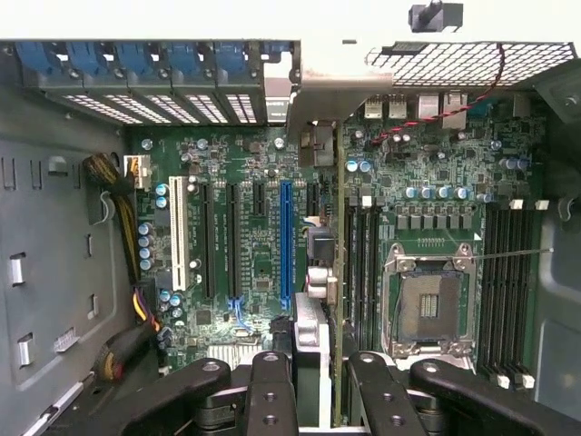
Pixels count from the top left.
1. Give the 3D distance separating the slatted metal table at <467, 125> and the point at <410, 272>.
I don't see a slatted metal table.
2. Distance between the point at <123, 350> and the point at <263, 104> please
0.171 m
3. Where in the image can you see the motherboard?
<436, 173>
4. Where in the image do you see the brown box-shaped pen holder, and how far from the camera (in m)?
I can't see the brown box-shaped pen holder here.
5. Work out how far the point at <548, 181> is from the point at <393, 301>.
0.156 m
